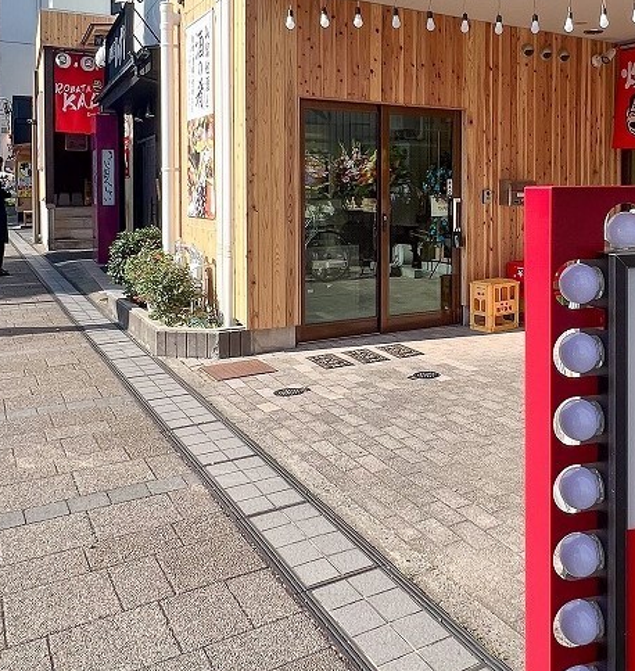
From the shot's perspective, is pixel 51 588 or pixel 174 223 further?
pixel 174 223

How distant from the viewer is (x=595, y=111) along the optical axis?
9.30 metres

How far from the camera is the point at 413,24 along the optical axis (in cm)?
800

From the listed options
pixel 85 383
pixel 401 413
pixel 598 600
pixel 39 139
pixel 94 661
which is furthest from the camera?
pixel 39 139

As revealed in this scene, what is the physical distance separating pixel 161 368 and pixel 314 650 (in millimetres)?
4883

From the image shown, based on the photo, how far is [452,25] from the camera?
8198mm

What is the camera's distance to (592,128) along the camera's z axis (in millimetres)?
9352

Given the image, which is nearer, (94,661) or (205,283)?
(94,661)

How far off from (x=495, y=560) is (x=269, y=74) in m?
5.67

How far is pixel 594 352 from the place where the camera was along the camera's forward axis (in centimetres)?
134

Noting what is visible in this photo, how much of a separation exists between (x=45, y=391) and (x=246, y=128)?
3153mm

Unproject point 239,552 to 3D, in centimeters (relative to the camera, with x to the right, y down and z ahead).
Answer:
(-37, 109, 414)

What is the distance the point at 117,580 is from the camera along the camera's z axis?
3.97m

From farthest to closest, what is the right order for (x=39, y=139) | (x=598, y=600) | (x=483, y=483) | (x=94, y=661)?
(x=39, y=139), (x=483, y=483), (x=94, y=661), (x=598, y=600)

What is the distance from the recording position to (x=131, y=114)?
14426 mm

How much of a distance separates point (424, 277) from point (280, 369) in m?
2.46

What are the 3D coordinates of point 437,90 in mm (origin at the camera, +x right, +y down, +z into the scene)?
(1471, -3044, 8282)

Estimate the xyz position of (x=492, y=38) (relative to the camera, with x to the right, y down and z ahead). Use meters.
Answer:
(2.26, -3.87, 8.44)

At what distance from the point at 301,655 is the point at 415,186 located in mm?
6271

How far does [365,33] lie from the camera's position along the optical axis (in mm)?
7799

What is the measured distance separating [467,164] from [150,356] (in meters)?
4.39

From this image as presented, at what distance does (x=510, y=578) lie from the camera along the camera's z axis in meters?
3.65

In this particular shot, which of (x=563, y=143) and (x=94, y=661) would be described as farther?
(x=563, y=143)
